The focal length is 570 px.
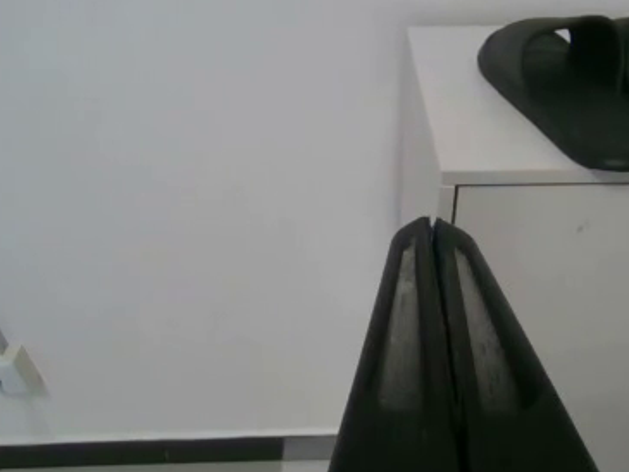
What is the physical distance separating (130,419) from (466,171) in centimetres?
69.1

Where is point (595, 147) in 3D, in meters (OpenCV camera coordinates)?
(0.144, -0.046, 0.276)

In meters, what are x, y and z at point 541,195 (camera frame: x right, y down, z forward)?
(0.122, -0.022, 0.292)

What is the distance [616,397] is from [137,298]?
1.699 ft

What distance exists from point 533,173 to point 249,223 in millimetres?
375

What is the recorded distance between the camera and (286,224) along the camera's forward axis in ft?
2.00

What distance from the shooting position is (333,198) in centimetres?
58.7

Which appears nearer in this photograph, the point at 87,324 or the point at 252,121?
the point at 252,121

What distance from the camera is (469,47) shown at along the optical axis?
426mm

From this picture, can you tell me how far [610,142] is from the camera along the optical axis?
280mm

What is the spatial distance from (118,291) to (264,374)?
0.21 m

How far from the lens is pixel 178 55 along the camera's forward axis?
20.28 inches

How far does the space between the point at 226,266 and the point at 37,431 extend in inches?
16.79

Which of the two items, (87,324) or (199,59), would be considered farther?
(87,324)

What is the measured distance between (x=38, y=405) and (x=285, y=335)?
0.36 meters

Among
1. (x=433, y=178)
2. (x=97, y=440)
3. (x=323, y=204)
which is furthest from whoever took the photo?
(x=97, y=440)

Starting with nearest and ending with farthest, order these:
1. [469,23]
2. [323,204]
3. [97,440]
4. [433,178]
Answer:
[433,178], [469,23], [323,204], [97,440]

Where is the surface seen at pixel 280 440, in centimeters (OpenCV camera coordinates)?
(-5.0, 30.3, 83.4)

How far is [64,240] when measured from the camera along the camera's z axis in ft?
2.08

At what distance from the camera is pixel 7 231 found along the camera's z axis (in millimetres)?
630

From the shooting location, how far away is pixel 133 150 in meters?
0.57

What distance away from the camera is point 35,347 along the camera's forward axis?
731 mm

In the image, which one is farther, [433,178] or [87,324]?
[87,324]
